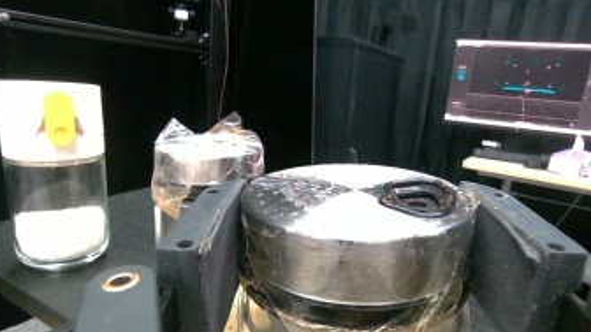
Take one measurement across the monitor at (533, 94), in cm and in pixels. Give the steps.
True size ~ 34.7 cm
Edge pixels: (531, 130), (537, 42)
Size in the image = sqrt((537 - 531)**2 + (130 - 42)**2) = 88 px
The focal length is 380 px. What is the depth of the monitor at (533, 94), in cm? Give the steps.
Distance = focal length * true size / size in the image = 380 * 34.7 / 88 = 149.8 cm
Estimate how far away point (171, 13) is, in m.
1.300
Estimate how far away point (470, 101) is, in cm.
164.7
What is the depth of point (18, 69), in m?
0.976
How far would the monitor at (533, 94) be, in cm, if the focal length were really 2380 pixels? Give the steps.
Distance = focal length * true size / size in the image = 2380 * 34.7 / 88 = 938.5 cm
